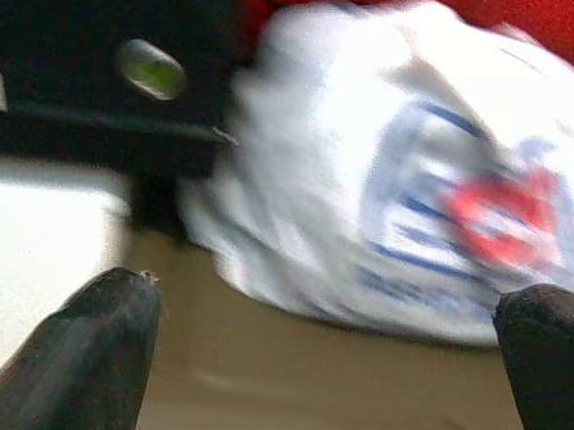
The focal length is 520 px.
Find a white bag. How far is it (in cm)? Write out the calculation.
Pixel: (423, 166)
Endpoints: (402, 332), (448, 9)
Size in the image = √((448 - 402)² + (332 - 9)²) = 326 px
Actual size ≈ 20.4 cm
Distance = focal length × actual size / size in the image = 520 × 20.4 / 326 = 32.5 cm
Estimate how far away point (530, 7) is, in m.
0.372
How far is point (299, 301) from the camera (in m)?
0.323
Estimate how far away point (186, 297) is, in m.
0.313
